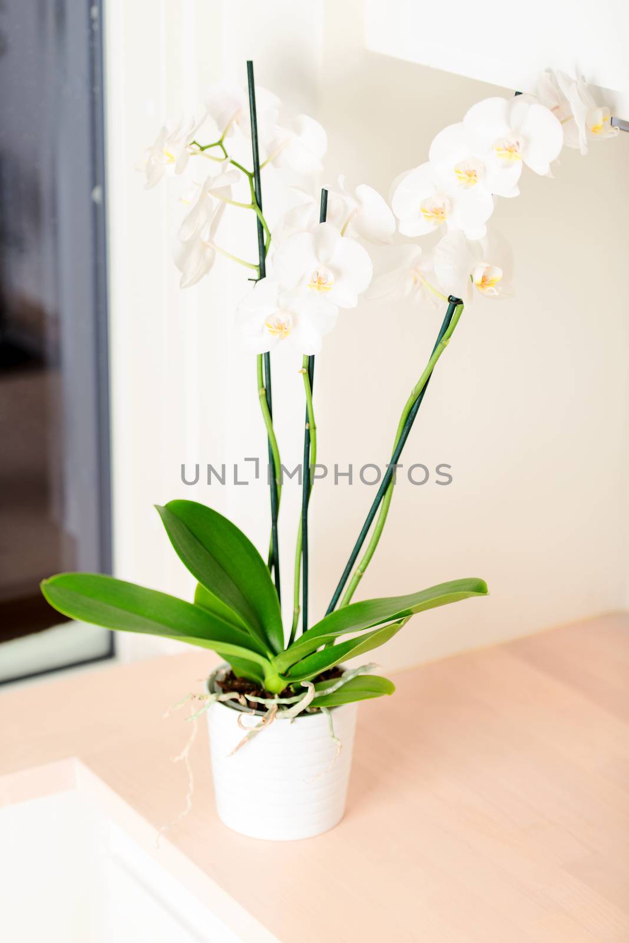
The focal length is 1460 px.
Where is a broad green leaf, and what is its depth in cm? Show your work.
Pixel: (145, 613)
Opposite edges: (42, 583), (264, 650)
Size in pixels = √((264 - 42)² + (650 - 583)²) = 232 px
Physical size ≈ 20.3 cm
Distance = focal length · physical size / size in pixels = 1460 · 20.3 / 232 = 127.8 cm
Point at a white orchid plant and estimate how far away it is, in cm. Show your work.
Pixel: (301, 318)
Opposite edges: (217, 695), (476, 106)
Size in pixels = √((476 - 217)² + (695 - 106)²) = 643 px
Physical size ≈ 56.3 cm
Distance = focal length · physical size / size in pixels = 1460 · 56.3 / 643 = 127.8 cm
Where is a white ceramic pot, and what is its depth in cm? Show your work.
Pixel: (281, 773)
Opposite edges: (213, 773), (348, 771)
Size in pixels = √((348 - 213)² + (773 - 771)²) = 135 px
Physical size ≈ 12.5 cm
Distance = focal length · physical size / size in pixels = 1460 · 12.5 / 135 = 135.2 cm
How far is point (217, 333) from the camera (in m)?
1.69
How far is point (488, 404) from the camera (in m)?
1.74
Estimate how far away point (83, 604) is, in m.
1.25
